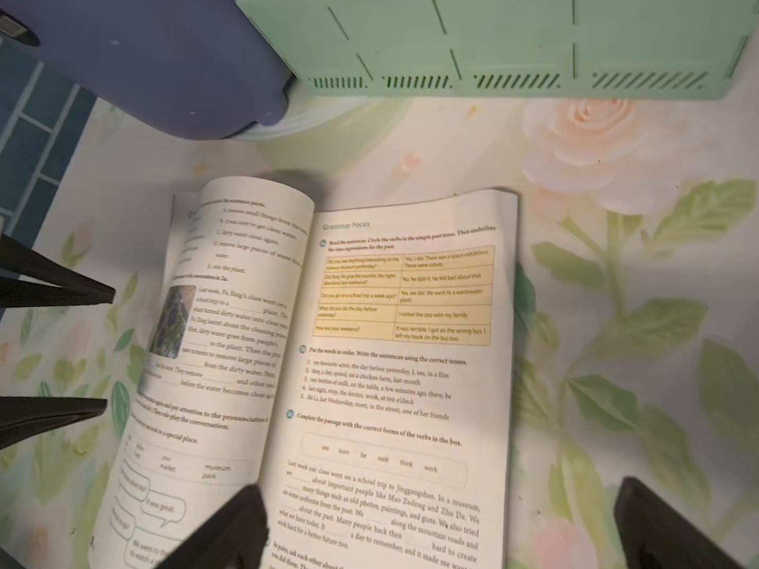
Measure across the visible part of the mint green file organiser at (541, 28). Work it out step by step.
Physical span ~ 31.8 cm
Edge pixels: (258, 28), (754, 28)
Span in the image = 754 - 258 = 496 px
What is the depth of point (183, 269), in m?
0.257
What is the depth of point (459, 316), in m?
0.227
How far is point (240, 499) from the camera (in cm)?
8.5
